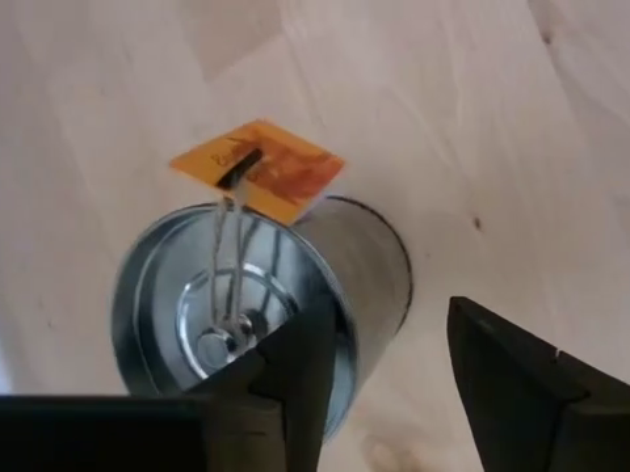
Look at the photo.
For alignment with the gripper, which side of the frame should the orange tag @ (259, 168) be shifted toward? Right.
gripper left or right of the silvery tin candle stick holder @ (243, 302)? Right.
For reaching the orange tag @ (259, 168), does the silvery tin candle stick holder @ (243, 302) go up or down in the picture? Up.
